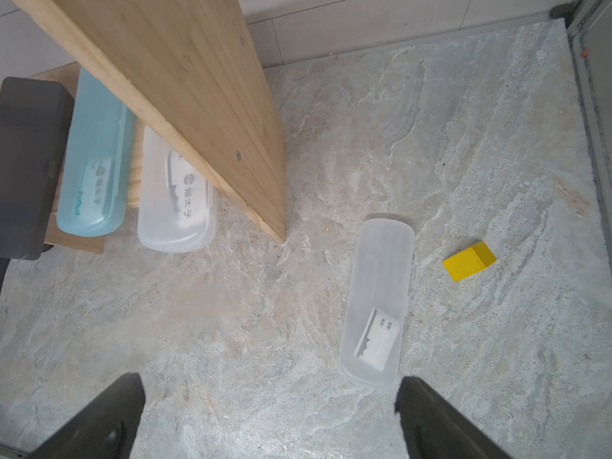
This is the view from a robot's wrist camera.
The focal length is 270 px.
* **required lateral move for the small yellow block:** Right
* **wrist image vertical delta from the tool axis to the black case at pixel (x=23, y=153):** 1 inch up
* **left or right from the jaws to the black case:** Left
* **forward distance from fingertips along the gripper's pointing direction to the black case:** 10 inches
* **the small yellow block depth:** 13 inches
